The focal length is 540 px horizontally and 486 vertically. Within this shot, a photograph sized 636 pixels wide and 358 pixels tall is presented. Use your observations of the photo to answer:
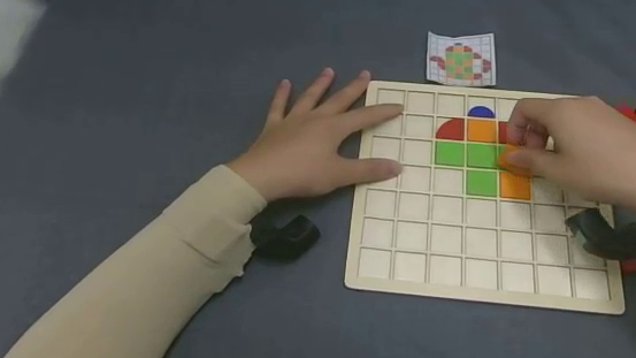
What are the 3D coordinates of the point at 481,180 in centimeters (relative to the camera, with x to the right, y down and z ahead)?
(14.6, 0.1, 48.3)

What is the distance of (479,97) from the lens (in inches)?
20.38

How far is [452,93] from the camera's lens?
521mm

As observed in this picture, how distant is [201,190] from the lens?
0.424m

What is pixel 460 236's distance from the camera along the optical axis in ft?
1.539

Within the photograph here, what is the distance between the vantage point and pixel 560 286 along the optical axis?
1.455ft

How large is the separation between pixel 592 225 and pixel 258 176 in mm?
255

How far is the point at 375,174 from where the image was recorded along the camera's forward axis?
47.9 cm

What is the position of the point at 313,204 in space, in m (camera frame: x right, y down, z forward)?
(-0.003, 0.024, 0.485)

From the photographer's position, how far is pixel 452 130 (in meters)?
0.504

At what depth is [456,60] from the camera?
0.537 metres

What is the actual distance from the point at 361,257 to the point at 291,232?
65mm

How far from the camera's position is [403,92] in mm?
526

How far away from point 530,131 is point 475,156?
6.0 cm

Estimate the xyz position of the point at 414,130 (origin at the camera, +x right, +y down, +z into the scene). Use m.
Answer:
(0.092, -0.051, 0.511)
